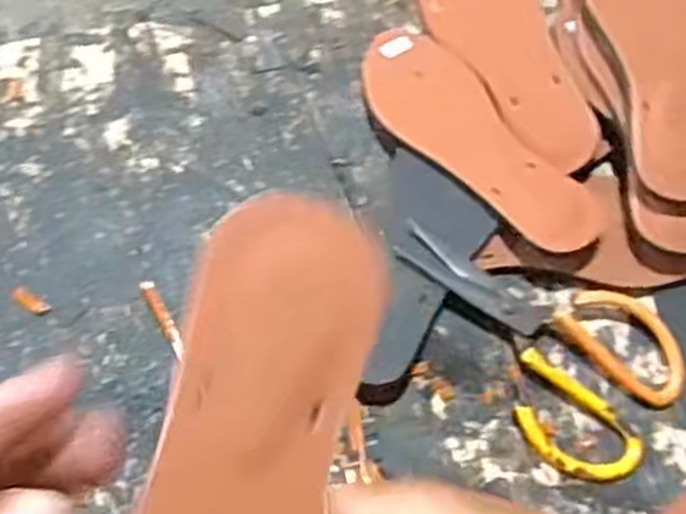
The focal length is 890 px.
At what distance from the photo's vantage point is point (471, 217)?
0.660 metres

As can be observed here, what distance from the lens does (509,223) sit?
2.156 feet

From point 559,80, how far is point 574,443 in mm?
276

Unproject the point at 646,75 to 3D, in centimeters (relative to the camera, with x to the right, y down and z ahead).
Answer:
(22.6, -13.5, 65.7)

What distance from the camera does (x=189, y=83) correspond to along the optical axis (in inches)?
28.47

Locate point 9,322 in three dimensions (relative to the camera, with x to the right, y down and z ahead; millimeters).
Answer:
(-235, 46, 632)

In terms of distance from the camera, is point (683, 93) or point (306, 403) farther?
point (683, 93)

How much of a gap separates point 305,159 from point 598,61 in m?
0.242

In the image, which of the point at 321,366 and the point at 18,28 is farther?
the point at 18,28

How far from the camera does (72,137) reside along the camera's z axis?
696mm

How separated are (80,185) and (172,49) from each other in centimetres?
14.1

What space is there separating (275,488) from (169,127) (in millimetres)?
451

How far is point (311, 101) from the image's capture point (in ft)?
2.394

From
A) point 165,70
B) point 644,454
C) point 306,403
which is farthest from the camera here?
point 165,70

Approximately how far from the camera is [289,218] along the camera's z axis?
1.035 ft

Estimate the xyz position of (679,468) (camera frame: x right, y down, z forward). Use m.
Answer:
(0.232, 0.145, 0.629)

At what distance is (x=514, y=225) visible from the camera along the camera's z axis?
65.4 centimetres

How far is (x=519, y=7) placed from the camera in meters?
0.719

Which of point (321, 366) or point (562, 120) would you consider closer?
point (321, 366)

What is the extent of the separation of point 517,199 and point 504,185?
16 millimetres

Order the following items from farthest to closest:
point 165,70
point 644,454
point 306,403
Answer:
point 165,70 > point 644,454 > point 306,403

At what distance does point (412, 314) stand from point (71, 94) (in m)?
0.326

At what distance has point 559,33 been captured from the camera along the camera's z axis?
27.69 inches
